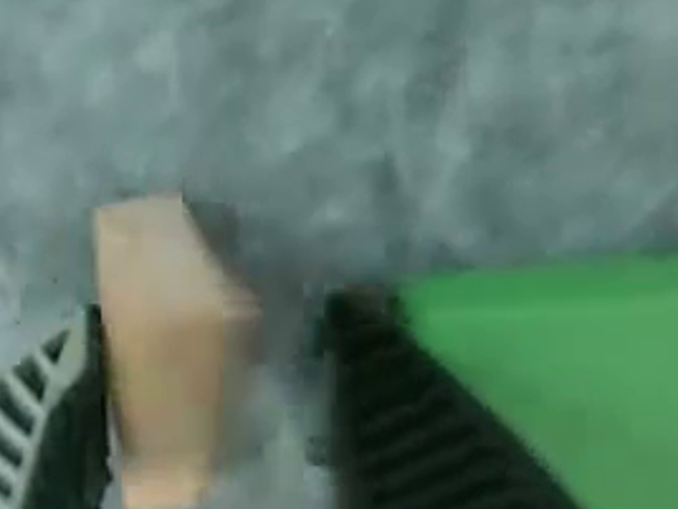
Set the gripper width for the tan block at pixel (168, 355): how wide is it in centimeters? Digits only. 1.3
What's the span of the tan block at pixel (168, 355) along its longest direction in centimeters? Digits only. 2.9
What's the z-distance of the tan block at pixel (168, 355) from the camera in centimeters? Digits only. 10.0
